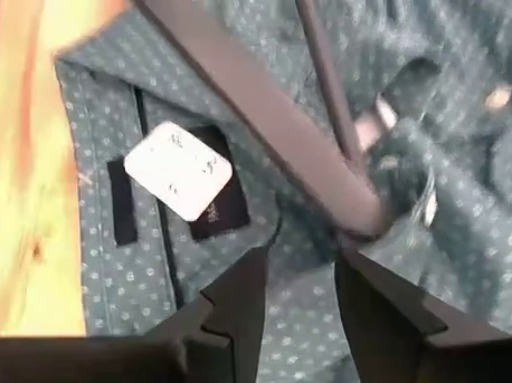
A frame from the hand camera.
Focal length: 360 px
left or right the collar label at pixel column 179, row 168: left
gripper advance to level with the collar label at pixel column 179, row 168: 0.093 meters
